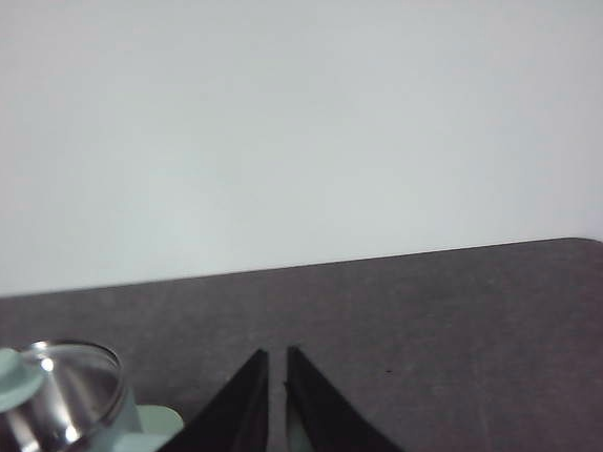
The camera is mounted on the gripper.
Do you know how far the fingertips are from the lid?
31.9 cm
